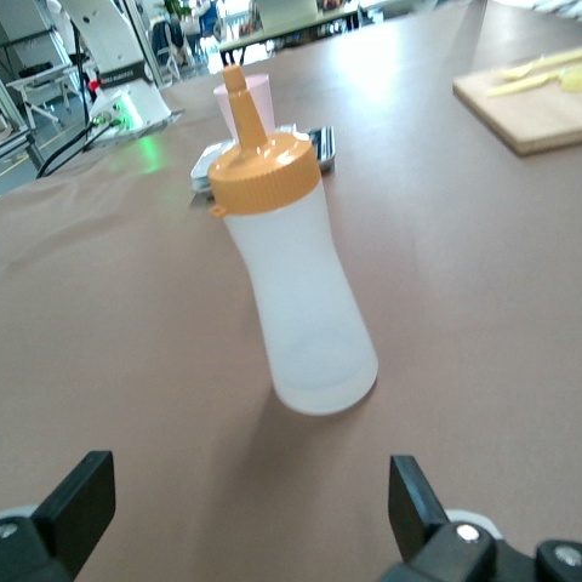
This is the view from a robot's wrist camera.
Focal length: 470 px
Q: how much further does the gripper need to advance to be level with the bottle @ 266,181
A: The forward offset of the bottle @ 266,181 from the gripper's fingertips along the gripper's pointing direction is 0.056 meters.
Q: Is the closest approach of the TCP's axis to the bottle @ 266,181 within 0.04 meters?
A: No
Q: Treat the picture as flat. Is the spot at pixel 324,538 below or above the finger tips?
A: The spot at pixel 324,538 appears below the finger tips in the picture.
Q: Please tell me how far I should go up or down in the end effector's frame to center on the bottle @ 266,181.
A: The up/down move of the end effector in its own frame that lines it up with the bottle @ 266,181 is 0.103 meters up.
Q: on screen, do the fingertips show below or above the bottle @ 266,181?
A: The fingertips appear below the bottle @ 266,181 in the frame.
